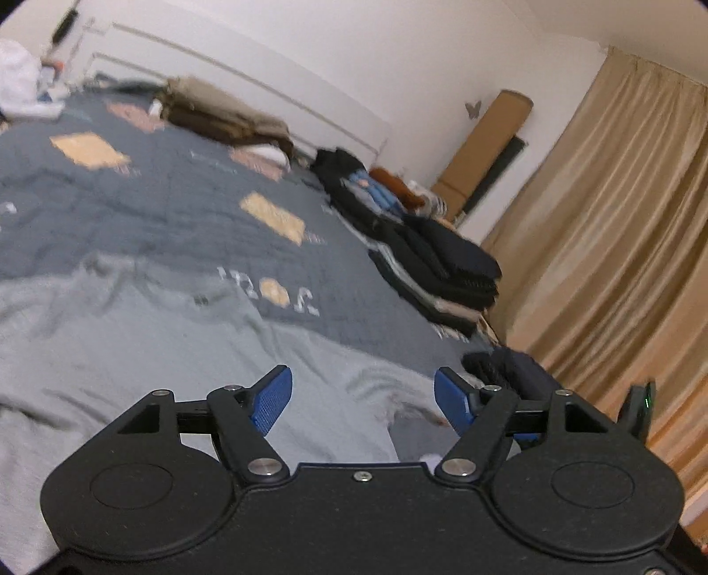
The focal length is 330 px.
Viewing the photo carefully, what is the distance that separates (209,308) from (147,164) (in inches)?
20.70

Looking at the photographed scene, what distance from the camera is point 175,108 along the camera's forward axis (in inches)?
39.86

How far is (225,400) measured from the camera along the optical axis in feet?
0.287

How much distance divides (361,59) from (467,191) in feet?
3.504

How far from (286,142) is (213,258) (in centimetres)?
117.2

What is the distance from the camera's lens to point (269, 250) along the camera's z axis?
0.683 meters

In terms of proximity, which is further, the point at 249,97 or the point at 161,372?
the point at 249,97

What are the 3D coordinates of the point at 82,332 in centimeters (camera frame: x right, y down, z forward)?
(-27.3, 4.1, 23.4)

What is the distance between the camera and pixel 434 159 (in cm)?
214.9

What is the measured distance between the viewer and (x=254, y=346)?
395 mm

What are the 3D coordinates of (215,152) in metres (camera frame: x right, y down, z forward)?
(-0.534, -0.500, 1.037)

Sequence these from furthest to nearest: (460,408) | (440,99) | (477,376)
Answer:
(440,99), (477,376), (460,408)

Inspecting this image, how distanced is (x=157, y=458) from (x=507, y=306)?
1.818m

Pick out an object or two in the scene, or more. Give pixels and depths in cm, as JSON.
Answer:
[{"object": "light grey garment", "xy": [146, 336], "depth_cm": 29.3}, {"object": "dark grey bedspread", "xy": [146, 208], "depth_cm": 49.7}]

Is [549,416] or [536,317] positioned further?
[536,317]

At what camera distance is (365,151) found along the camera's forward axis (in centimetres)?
187.5

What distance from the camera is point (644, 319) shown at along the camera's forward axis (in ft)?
3.505

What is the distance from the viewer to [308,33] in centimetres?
131.1
